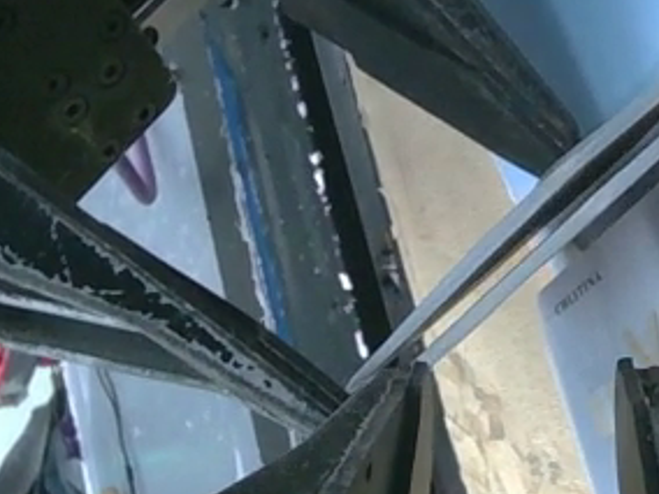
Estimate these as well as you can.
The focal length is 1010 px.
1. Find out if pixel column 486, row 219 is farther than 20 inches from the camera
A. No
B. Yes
A
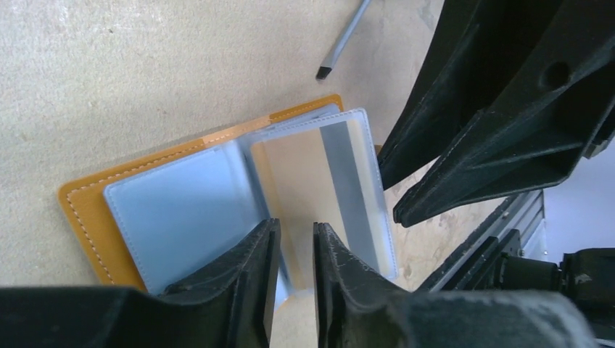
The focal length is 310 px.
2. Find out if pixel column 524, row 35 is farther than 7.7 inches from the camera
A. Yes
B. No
B
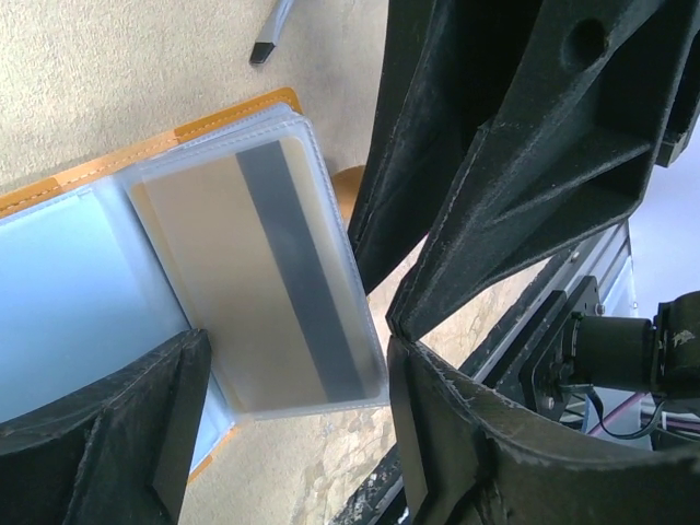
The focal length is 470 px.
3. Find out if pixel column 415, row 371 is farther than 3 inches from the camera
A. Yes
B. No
A
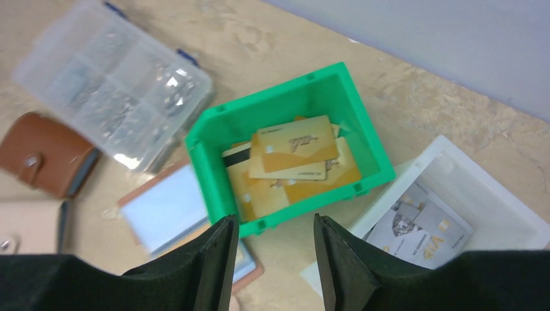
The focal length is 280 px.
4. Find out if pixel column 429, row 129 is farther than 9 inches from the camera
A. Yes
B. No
A
